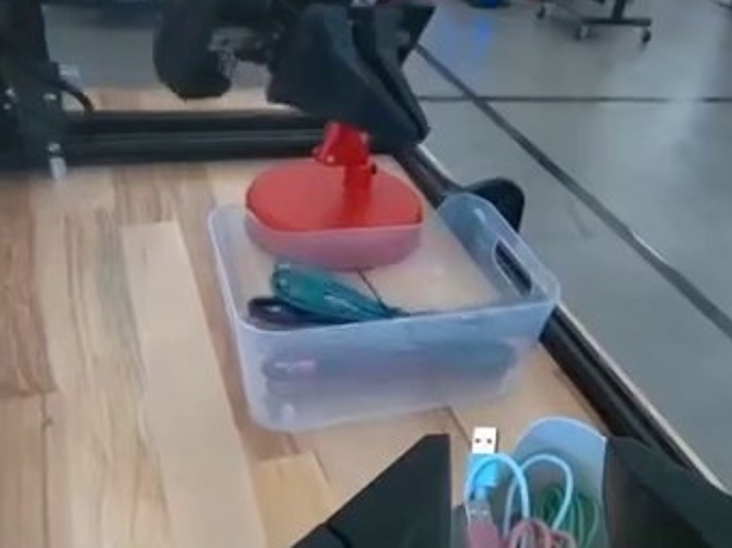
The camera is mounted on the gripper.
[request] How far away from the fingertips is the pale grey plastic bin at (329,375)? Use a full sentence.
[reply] Right now, the pale grey plastic bin at (329,375) is 11.3 inches from the gripper tips.
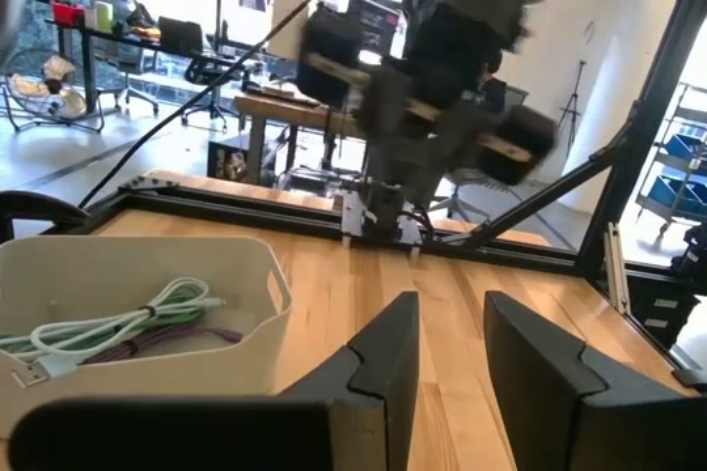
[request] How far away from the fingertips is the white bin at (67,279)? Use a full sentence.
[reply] Right now, the white bin at (67,279) is 14.9 inches from the gripper tips.
